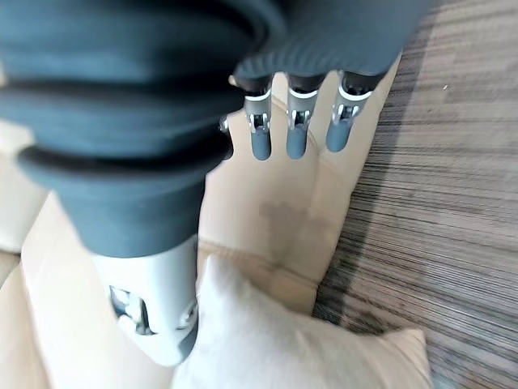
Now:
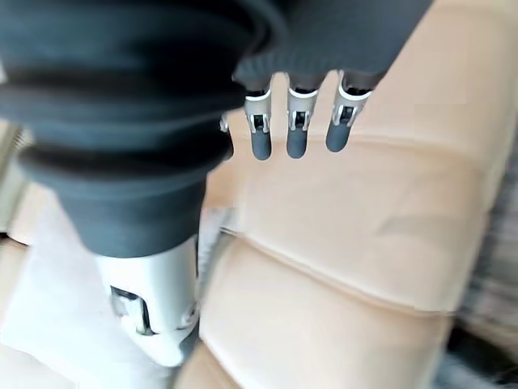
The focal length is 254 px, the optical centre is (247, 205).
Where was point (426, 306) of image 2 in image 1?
[245, 248]
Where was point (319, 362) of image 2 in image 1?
hidden
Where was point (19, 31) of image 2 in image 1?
on the gripper
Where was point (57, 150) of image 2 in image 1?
on the gripper
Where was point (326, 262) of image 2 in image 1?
hidden
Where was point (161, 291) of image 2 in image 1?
on the gripper
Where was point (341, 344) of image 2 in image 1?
hidden
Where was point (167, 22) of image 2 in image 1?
on the gripper
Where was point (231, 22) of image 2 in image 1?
on the gripper
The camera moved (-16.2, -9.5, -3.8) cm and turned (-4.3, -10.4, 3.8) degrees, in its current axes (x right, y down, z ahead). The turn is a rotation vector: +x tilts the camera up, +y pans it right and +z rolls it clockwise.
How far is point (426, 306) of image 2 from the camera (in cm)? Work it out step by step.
Same point in image 1: (245, 248)
Lens distortion: small
With the camera's turn undone = (245, 248) rotated by (4.3, 10.4, -3.8) degrees = (294, 228)
Parallax in x = 294 - 426 = -132 px
Pixels from centre = 294 - 247 = 47 px
Depth = (focal length * move right - pixels from centre * move ahead) / parallax = (254 * (-16.2) - 47 * (-3.8)) / (-132) = (-4114.8 - (-178.6)) / (-132) = -3936.2 / (-132) = 29.8 cm
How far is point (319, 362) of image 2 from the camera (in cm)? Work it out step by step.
Same point in image 1: hidden, so can't triangulate
Depth by eye: about 32.2 cm
